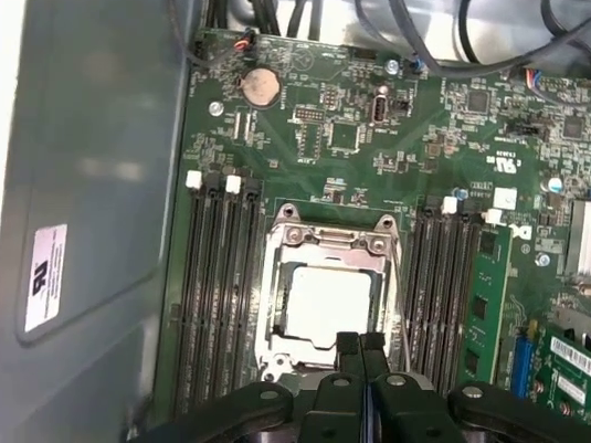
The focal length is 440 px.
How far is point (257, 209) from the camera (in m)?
0.24
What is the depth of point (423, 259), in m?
0.25
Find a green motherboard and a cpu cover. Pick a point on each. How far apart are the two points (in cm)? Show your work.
Green motherboard: pixel (338, 134), depth: about 24.6 cm
Cpu cover: pixel (274, 294), depth: about 23.9 cm
Offset across the image: about 9.5 cm
Depth offset = 24.6 - 23.9 = 0.7 cm
Total distance = sqrt(offset across the image^2 + depth offset^2) = sqrt(9.5^2 + 0.7^2) = 9.5 cm
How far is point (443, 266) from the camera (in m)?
0.25
